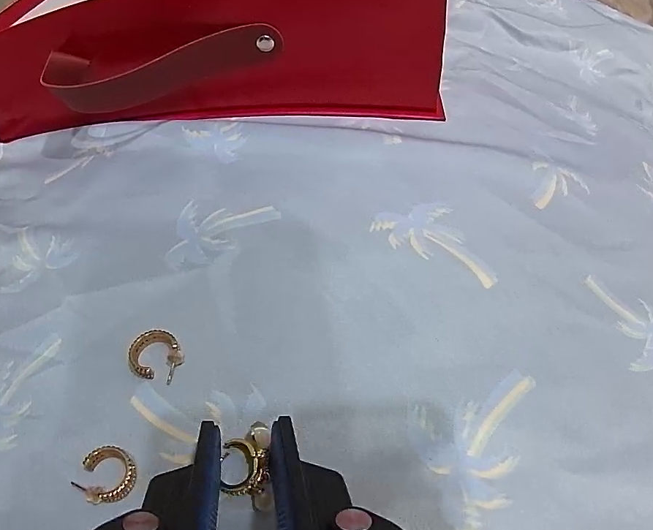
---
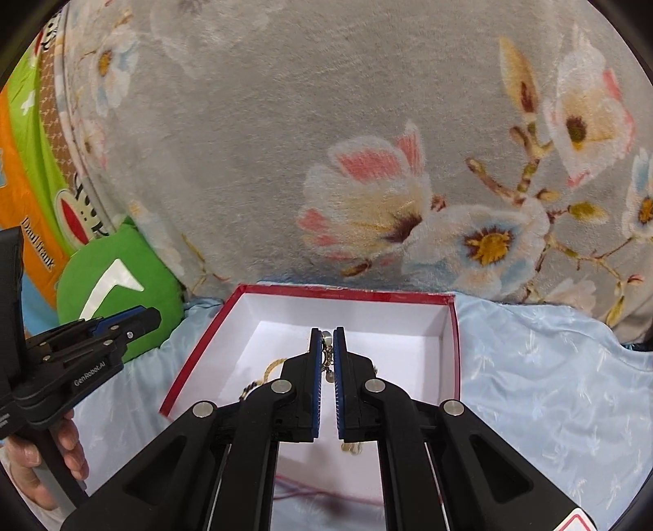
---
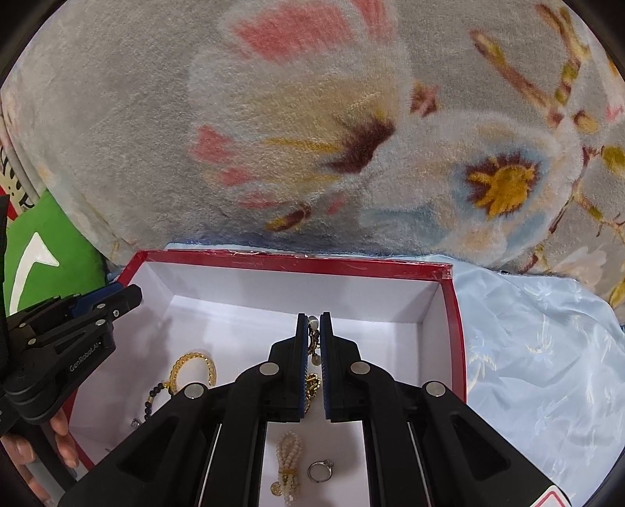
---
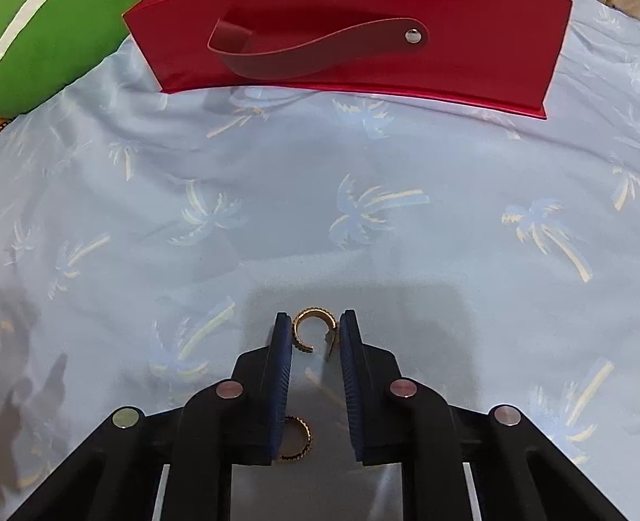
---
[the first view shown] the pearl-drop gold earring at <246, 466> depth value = 12 cm.
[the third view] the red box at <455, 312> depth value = 13 cm.
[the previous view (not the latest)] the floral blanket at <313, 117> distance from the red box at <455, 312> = 16 cm.
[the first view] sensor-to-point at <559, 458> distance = 12 cm.
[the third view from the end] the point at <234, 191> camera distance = 32 cm.
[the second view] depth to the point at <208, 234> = 39 cm.
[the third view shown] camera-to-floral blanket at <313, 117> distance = 14 cm.
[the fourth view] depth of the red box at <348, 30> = 17 cm.
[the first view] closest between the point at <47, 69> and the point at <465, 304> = The point at <465, 304>.
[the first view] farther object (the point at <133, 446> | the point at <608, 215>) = The point at <608, 215>.
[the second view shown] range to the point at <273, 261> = 42 cm.
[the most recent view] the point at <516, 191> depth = 16 cm.
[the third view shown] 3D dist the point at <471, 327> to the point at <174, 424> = 24 cm.
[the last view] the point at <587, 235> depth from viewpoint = 14 cm.
